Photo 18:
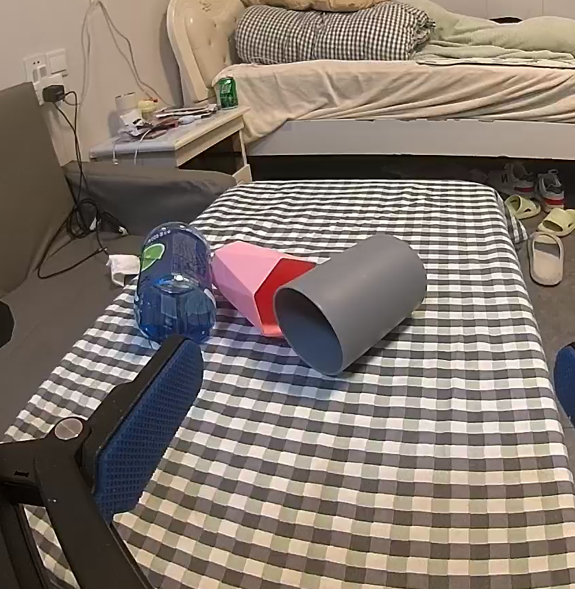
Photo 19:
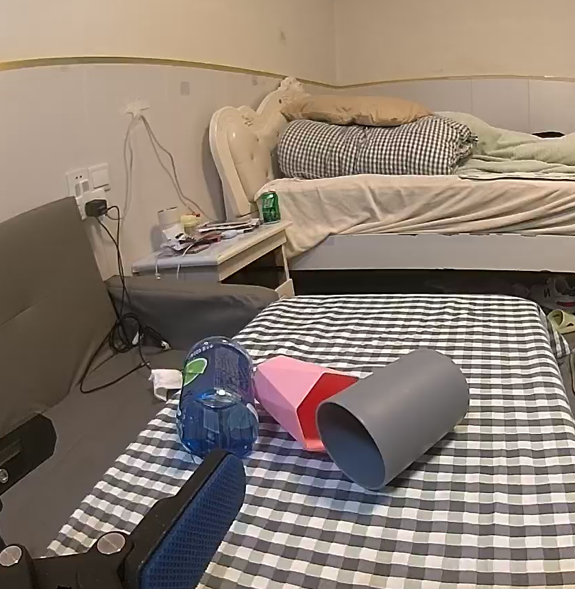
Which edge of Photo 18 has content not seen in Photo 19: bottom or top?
Bottom.
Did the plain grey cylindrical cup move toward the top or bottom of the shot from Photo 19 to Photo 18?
Top.
